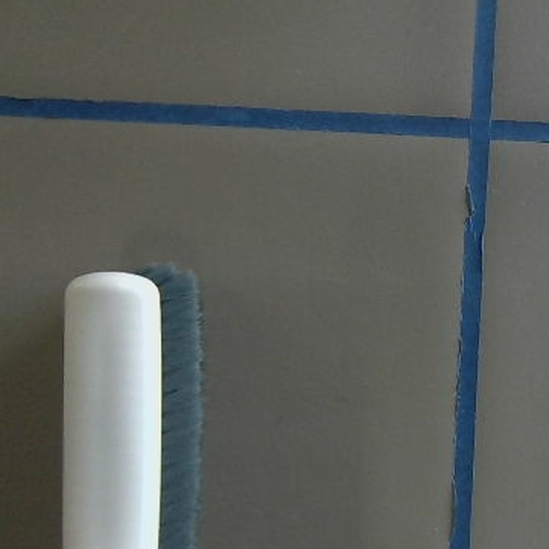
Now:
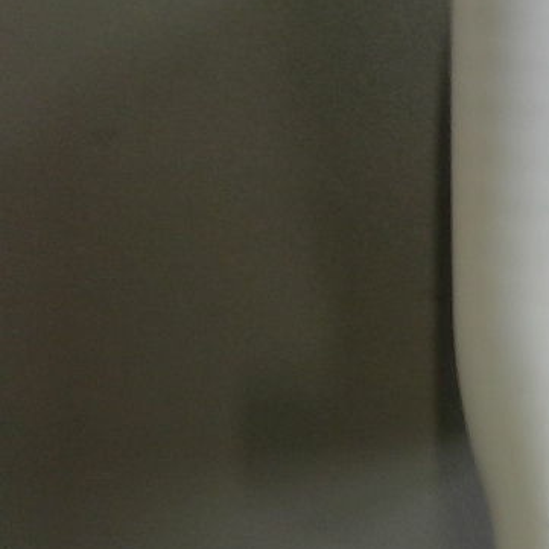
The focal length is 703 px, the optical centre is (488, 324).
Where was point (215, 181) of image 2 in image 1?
out of view
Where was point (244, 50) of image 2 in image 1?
out of view
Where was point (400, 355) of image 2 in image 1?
[47, 522]
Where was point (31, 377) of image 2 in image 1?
out of view
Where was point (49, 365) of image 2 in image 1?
out of view
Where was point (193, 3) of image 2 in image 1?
out of view
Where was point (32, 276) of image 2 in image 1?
out of view
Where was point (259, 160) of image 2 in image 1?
out of view
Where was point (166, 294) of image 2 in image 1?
out of view
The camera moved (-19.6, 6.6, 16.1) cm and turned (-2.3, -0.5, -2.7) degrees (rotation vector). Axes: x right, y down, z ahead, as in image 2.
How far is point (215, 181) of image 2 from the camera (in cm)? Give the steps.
Same point in image 1: out of view, so can't triangulate
Depth ≈ 19.0 cm
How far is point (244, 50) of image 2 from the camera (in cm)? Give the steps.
Same point in image 1: out of view, so can't triangulate
Depth ≈ 18.8 cm
